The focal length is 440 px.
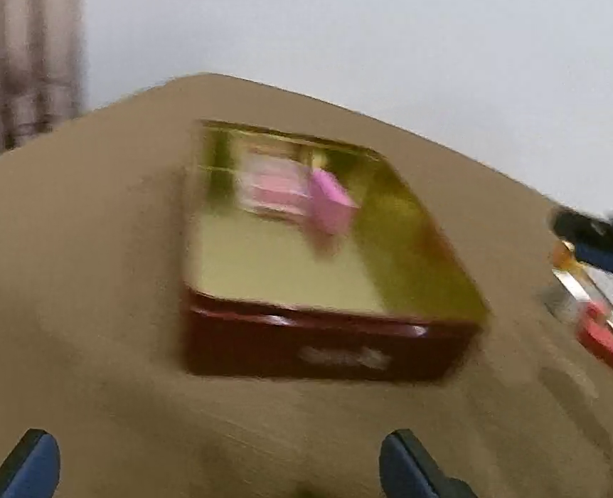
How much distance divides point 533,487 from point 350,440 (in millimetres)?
127

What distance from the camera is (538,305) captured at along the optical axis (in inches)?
14.61

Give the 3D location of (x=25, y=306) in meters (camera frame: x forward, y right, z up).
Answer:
(0.224, -0.168, -0.031)

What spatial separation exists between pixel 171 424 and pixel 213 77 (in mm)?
618

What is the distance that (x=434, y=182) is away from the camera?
1.728ft

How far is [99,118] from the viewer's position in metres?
0.464

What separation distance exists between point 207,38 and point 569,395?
73.6 centimetres

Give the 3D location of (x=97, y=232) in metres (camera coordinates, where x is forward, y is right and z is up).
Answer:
(0.294, -0.150, 0.015)

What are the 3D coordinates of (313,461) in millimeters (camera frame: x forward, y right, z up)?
(199, 7, -103)

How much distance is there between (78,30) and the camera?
73.6cm

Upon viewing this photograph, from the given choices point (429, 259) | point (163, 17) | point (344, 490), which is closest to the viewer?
point (344, 490)

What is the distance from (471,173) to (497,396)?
15.93 inches

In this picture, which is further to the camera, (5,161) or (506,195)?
(506,195)

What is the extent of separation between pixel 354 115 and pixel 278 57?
0.534ft

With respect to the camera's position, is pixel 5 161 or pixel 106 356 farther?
pixel 5 161

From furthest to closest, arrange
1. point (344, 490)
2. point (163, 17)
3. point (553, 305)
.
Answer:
point (163, 17), point (553, 305), point (344, 490)

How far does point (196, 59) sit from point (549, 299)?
0.673m

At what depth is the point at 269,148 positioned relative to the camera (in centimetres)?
39.4

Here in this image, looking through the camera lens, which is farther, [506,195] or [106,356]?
[506,195]

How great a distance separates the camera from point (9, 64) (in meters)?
0.629

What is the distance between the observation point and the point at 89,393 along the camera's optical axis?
0.687ft

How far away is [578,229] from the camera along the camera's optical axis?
16.1 centimetres

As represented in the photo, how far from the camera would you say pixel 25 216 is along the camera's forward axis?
0.955 feet
